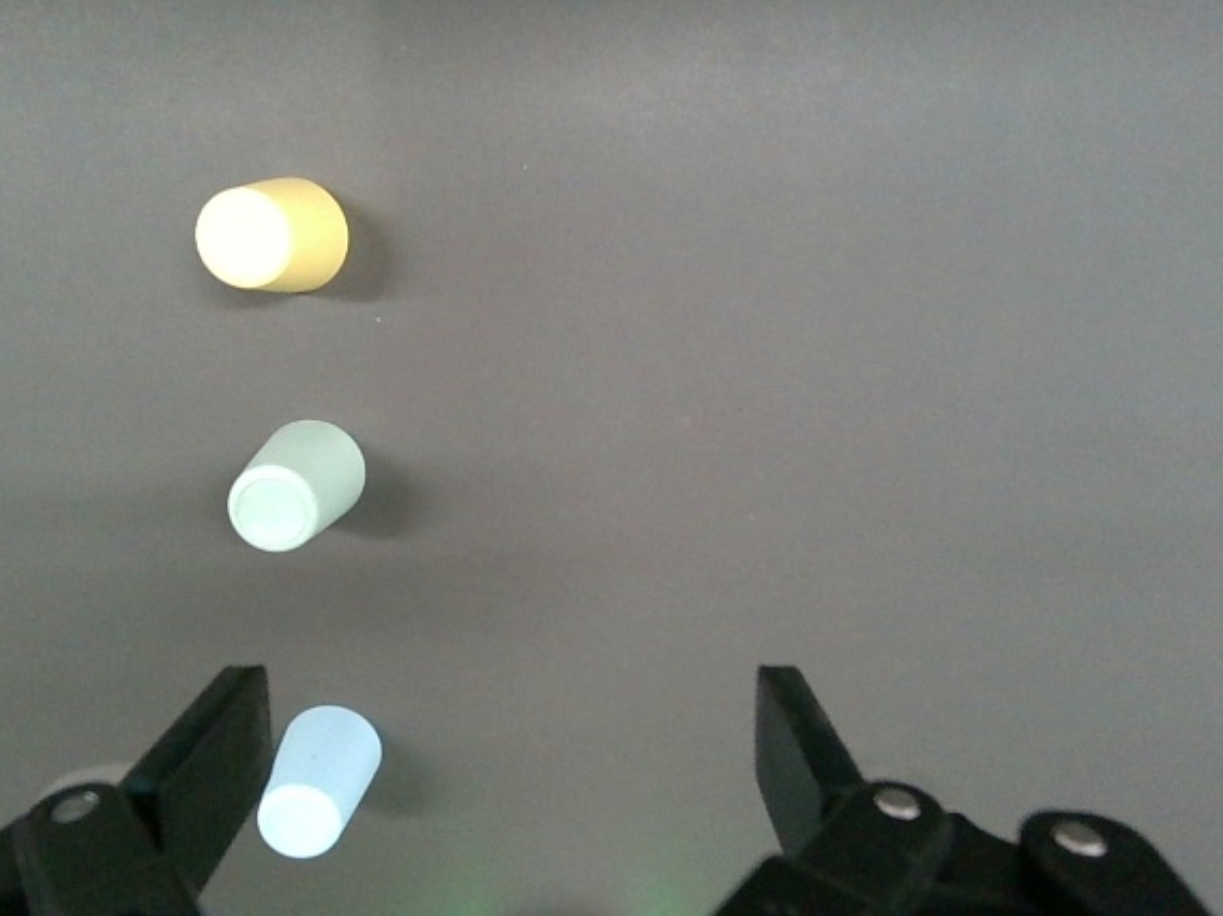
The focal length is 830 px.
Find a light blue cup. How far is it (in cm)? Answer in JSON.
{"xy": [320, 781], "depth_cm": 55.6}
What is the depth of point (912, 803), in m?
0.10
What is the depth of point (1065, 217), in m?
0.55
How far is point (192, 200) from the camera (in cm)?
55.2
